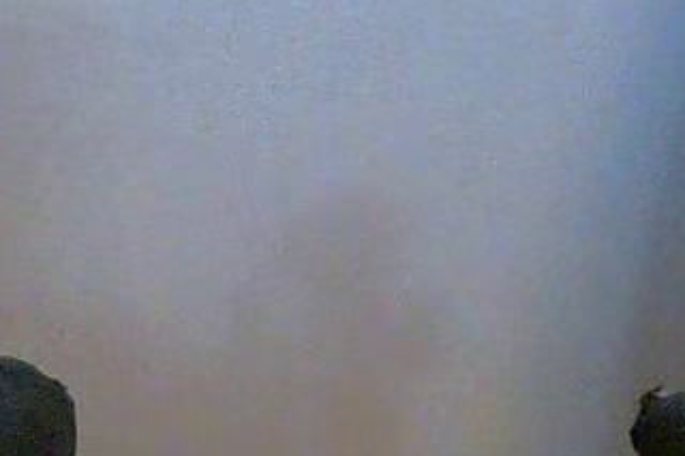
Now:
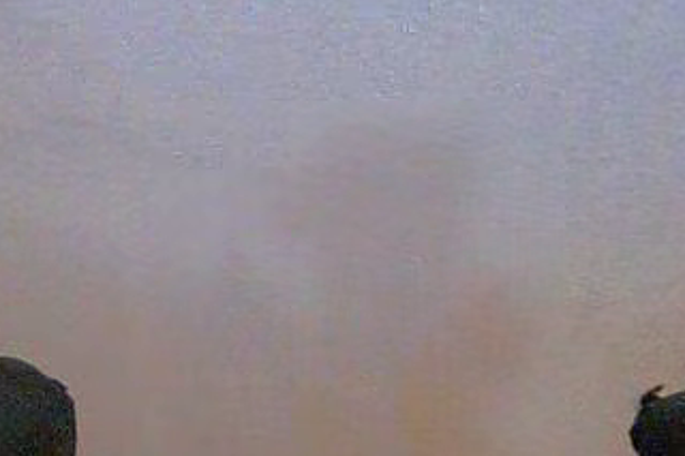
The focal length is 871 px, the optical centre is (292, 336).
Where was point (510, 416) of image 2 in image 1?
[424, 259]
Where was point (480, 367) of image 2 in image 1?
[398, 218]
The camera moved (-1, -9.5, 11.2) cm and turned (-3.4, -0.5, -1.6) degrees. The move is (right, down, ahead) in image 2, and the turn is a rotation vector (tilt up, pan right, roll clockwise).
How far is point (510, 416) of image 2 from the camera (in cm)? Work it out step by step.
Match in image 1: (424, 259)
Lens distortion: small
With the camera's turn undone = (424, 259) rotated by (3.4, 0.5, 1.6) degrees = (436, 210)
Disparity in y = 210 - 416 = -206 px
Pixels from centre = 210 - 336 = -126 px
Depth = (focal length * move down - pixels from centre * move ahead) / disparity = (871 * (-9.5) - (-126) * 11.2) / (-206) = (-8274.5 - (-1411.2)) / (-206) = -6863.3 / (-206) = 33.3 cm
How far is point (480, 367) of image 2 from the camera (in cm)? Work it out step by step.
Match in image 1: (398, 218)
Lens distortion: small
With the camera's turn undone = (398, 218) rotated by (3.4, 0.5, 1.6) degrees = (411, 168)
Disparity in y = 168 - 367 = -199 px
Pixels from centre = 168 - 336 = -168 px
Depth = (focal length * move down - pixels from centre * move ahead) / disparity = (871 * (-9.5) - (-168) * 11.2) / (-199) = (-8274.5 - (-1881.6)) / (-199) = -6392.9 / (-199) = 32.1 cm
